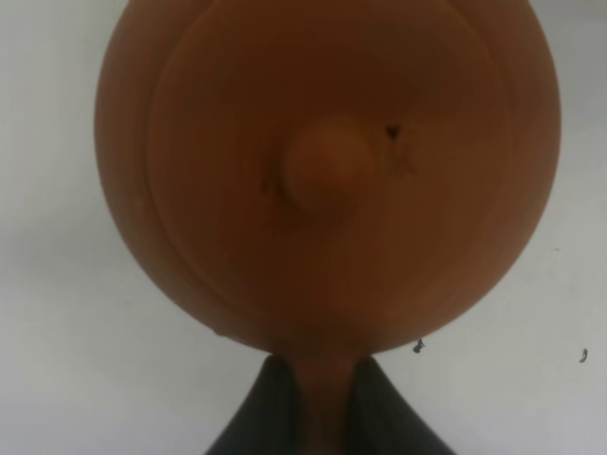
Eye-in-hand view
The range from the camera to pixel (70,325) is 25.7 centimeters.
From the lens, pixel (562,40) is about 20.1 centimeters away.
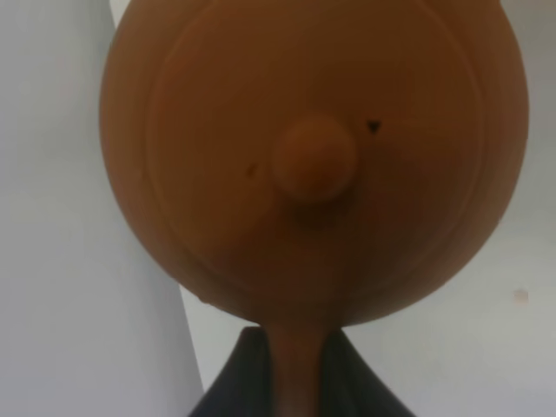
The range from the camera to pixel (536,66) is 17.0 centimeters.
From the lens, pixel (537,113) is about 17.6 centimeters away.
